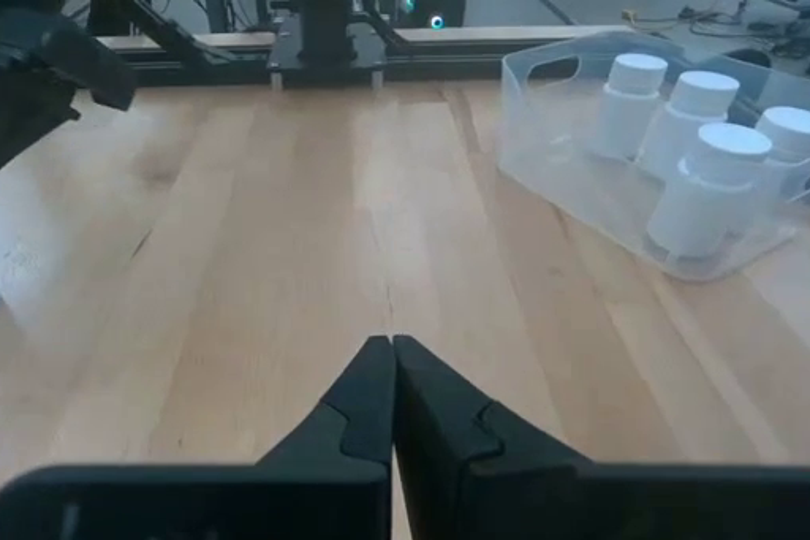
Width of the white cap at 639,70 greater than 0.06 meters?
No.
